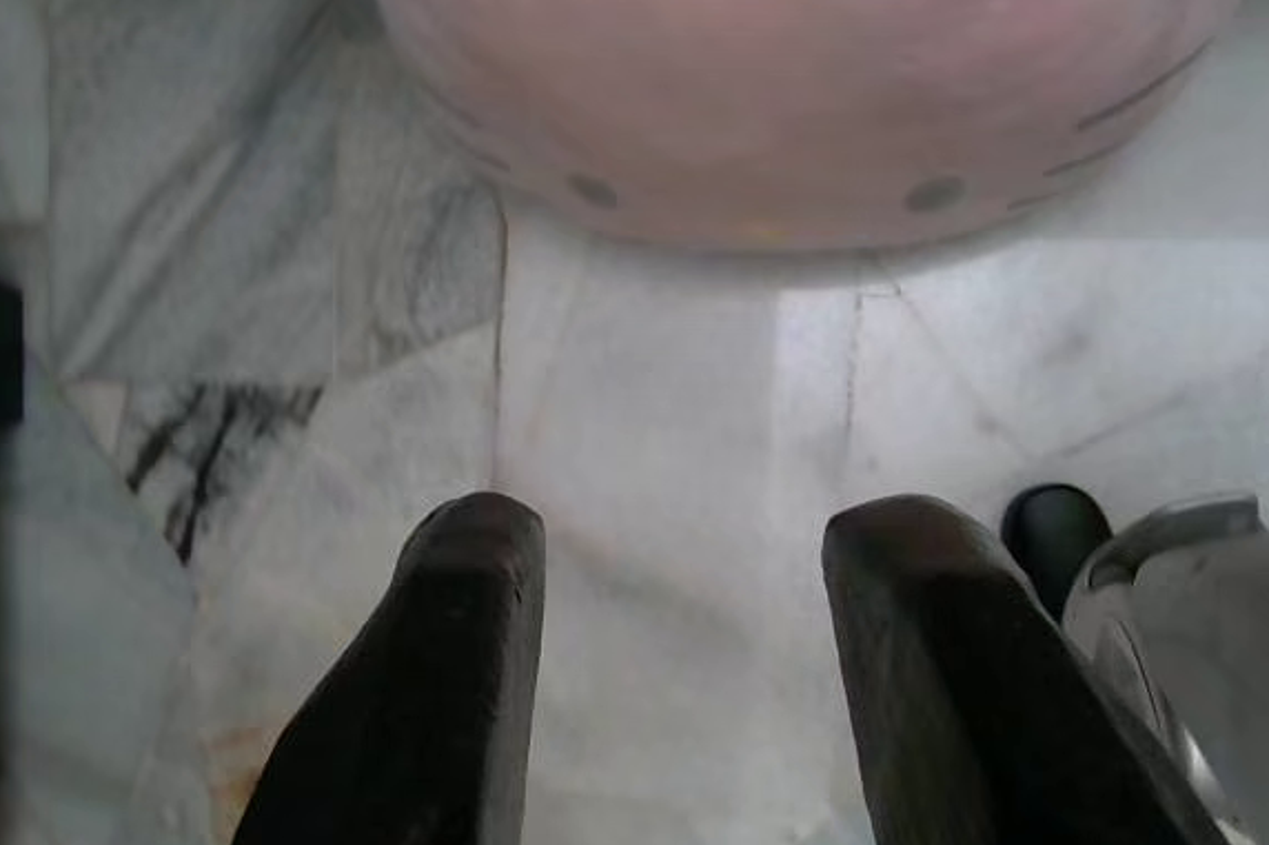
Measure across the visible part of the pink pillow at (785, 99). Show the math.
Real span ≈ 35.7 cm
Edge pixels: (438, 99), (1165, 99)
Apparent span = 1165 − 438 = 727 px
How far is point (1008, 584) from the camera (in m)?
0.07
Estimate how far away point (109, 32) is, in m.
0.75
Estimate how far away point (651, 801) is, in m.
0.66
